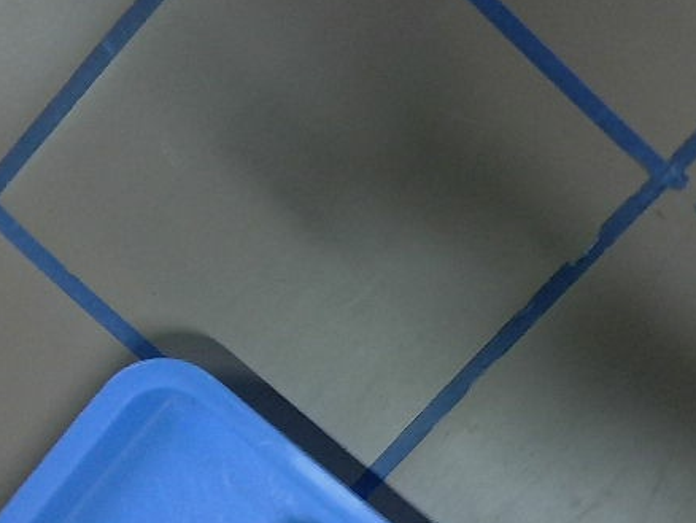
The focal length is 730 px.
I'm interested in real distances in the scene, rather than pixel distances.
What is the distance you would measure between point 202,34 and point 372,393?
19.1 cm

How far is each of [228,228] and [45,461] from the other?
0.14 metres

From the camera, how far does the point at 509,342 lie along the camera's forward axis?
1.169 ft

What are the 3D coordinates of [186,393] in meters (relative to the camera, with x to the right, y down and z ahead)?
(-0.074, 0.061, 0.340)

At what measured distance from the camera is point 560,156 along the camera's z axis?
34.9cm

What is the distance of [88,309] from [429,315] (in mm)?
170

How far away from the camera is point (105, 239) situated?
0.37 m

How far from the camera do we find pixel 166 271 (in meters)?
0.37

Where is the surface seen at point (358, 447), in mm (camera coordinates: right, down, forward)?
(5, 93, 365)

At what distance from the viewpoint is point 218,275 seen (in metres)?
0.36

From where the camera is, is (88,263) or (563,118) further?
(88,263)

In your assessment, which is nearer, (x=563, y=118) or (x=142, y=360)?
(x=563, y=118)

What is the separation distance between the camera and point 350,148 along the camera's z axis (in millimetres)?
356

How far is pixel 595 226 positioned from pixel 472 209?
59 millimetres

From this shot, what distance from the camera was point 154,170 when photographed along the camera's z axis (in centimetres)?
36.4

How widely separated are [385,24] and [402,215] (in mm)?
89

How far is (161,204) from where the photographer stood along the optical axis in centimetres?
36.5

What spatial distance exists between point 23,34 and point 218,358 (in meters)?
0.18

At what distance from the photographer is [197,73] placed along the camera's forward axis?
1.178 feet

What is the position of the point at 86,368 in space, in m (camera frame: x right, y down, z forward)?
(-0.131, 0.054, 0.374)
